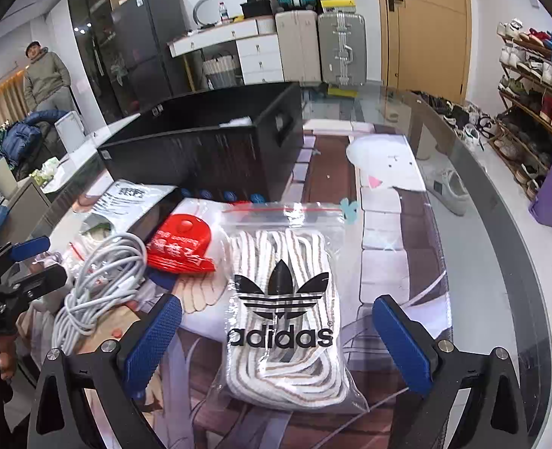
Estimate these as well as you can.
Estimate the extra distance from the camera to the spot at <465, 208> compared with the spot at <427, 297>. 55.2 cm.
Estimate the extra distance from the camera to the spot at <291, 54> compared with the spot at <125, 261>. 131.2 cm.
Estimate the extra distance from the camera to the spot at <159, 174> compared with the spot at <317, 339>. 8.5 cm.
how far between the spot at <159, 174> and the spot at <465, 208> 95.4 cm.
